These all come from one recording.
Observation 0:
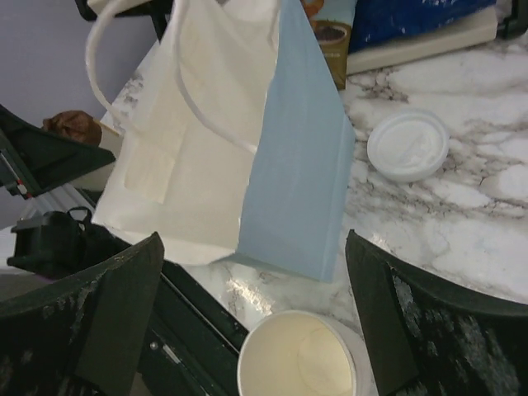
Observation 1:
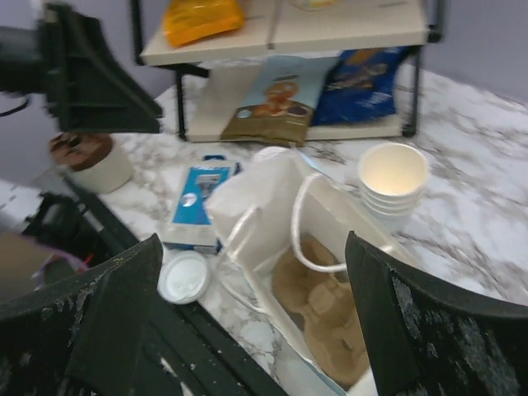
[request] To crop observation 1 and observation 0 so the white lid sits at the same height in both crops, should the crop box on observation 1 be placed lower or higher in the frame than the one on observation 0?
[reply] lower
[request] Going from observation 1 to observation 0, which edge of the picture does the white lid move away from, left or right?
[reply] left
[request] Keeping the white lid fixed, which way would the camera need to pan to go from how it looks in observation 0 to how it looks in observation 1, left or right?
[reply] right
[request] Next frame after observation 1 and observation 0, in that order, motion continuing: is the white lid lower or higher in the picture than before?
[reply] higher
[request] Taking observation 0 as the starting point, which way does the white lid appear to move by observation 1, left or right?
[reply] left
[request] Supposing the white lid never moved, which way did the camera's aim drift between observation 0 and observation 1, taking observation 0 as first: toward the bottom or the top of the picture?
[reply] the top
